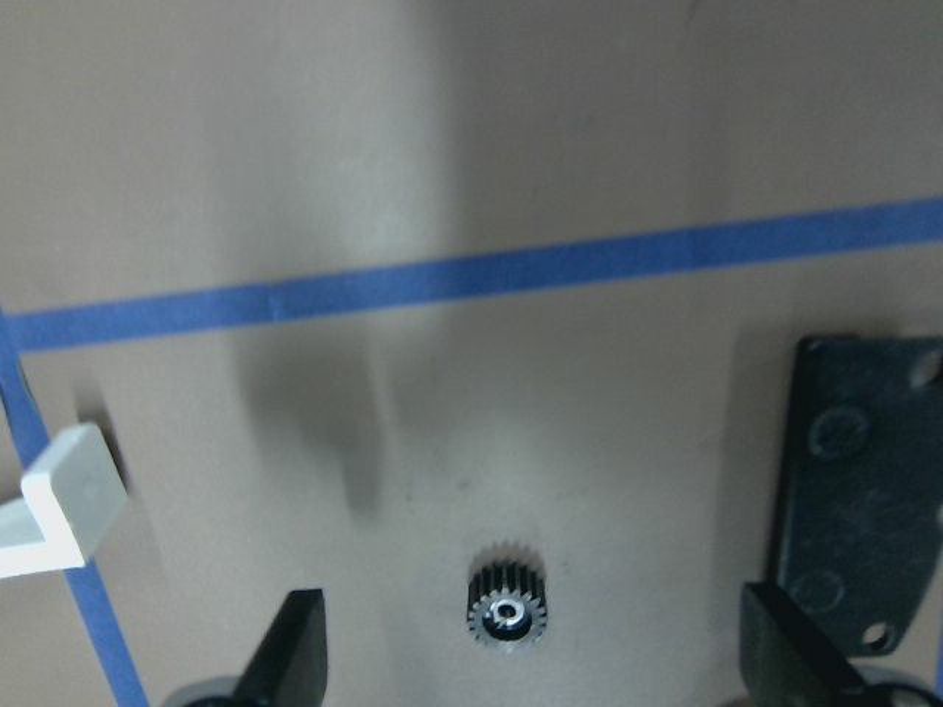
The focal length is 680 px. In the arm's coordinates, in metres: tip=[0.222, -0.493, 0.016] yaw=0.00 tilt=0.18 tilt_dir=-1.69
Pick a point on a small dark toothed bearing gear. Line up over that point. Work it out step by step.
Small dark toothed bearing gear: at (506, 592)
Spot straight below the gripper: (523, 543)
Offset right in the picture ≈ -0.005 m
Offset up in the picture ≈ -0.010 m
Picture right, in the arm's axes = (cos(yaw), sin(yaw)) = (cos(0.00), sin(0.00)) = (1.000, 0.000)
Picture up, in the arm's axes = (-sin(yaw), cos(yaw)) = (0.000, 1.000)
Move = offset right × picture right + offset up × picture up = -0.005 × (1.000, 0.000) + (-0.010) × (0.000, 1.000) = (-0.005, -0.010) m
Target = tip + move = (0.222, -0.493) + (-0.005, -0.010) = (0.217, -0.503) m
Length of the move = √((-0.005)² + (-0.010)²) = 0.011 m
Lined up to begin with (within 0.02 m)? 0.011 < 0.02, so yes
